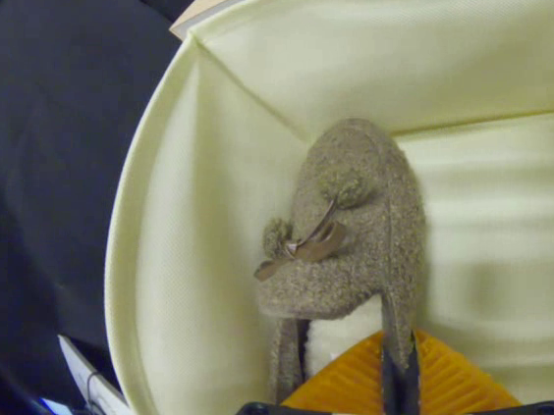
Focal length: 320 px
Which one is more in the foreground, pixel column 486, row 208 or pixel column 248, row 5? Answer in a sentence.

I'd say pixel column 248, row 5.

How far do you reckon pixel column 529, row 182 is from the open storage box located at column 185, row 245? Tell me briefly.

Looks like 18.6 cm.

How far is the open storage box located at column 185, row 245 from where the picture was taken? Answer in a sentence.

Its depth is about 13.5 cm.

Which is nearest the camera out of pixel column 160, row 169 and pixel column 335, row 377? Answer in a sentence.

The closer one is pixel column 335, row 377.

